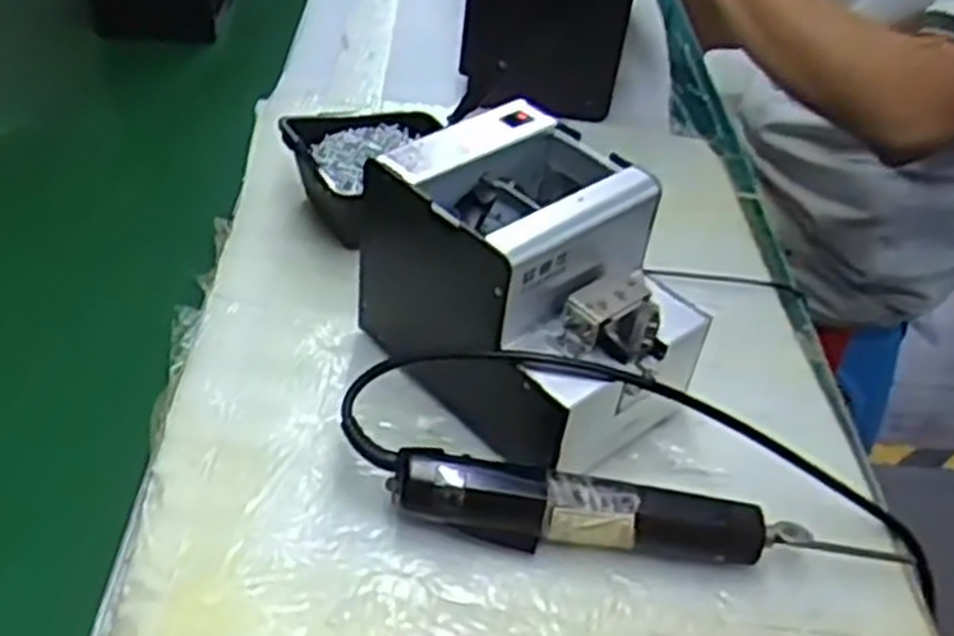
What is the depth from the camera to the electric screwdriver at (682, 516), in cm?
52.1
